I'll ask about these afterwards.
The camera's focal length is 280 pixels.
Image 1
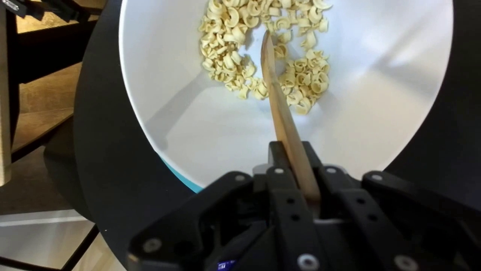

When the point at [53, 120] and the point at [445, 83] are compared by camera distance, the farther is the point at [53, 120].
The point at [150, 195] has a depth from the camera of 52.8 centimetres.
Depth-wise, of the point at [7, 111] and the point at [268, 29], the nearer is the point at [268, 29].
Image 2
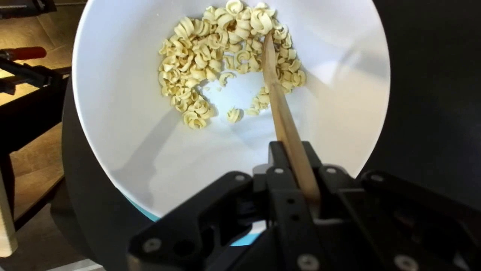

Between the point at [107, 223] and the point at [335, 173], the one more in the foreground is the point at [335, 173].
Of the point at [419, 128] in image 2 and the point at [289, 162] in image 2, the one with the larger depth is the point at [419, 128] in image 2.
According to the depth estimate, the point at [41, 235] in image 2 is 157.0 centimetres from the camera.
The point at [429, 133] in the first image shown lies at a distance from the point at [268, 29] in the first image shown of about 31.2 centimetres.
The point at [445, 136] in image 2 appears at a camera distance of 43.6 centimetres.
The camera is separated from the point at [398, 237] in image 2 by 8.0 centimetres.
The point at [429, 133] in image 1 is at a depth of 42.6 centimetres.
